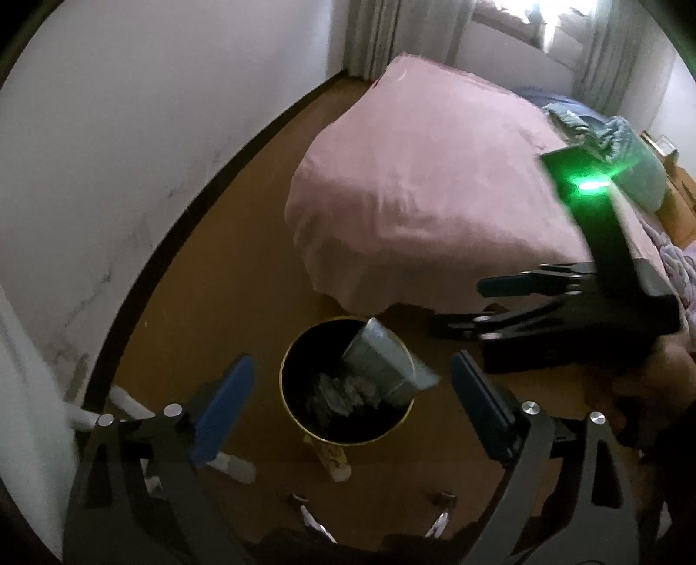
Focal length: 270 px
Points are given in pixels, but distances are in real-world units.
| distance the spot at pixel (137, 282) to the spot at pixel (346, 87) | 216.2 cm. |
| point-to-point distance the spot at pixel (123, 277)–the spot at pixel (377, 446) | 86.9 cm. |
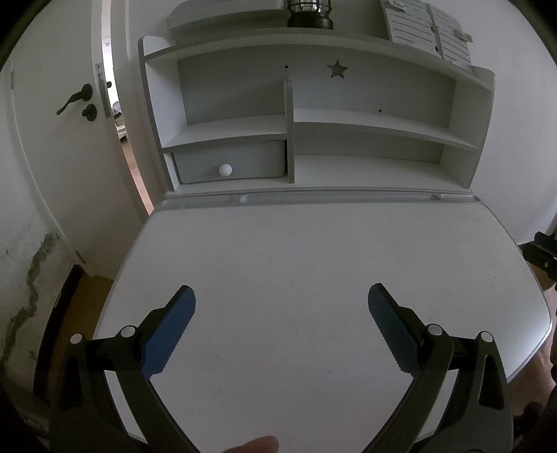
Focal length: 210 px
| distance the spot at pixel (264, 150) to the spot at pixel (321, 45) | 28.2 cm. |
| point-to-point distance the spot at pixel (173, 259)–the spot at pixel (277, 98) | 39.4 cm. |
